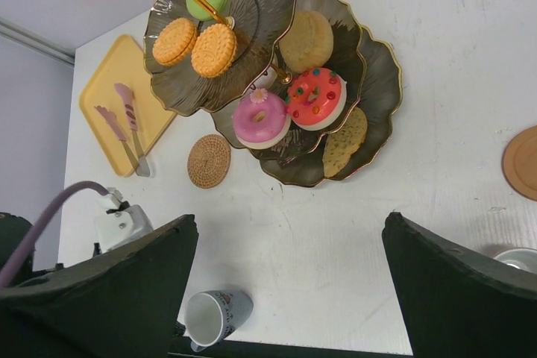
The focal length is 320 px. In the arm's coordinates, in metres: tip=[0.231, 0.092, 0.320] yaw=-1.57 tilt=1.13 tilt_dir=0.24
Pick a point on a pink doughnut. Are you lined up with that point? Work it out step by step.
Pink doughnut: pixel (262, 121)
Spot straight below the gripper: (399, 236)
Offset right in the image ≈ -0.114 m
Offset up in the image ≈ 0.124 m
Image right, in the arm's axes = (cos(yaw), sin(yaw)) = (cos(-1.57), sin(-1.57)) = (0.001, -1.000)
Image up, in the arm's axes = (-sin(yaw), cos(yaw)) = (1.000, 0.001)
Move = offset right · image right + offset up · image up = -0.114 · (0.001, -1.000) + 0.124 · (1.000, 0.001) = (0.124, 0.114) m
Target = tip + move = (0.231, 0.092) + (0.124, 0.114) = (0.355, 0.206) m
Distance to move = √(0.124² + 0.114²) = 0.168 m
Lined up (within 0.02 m)? 0.168 ≥ 0.02, so no
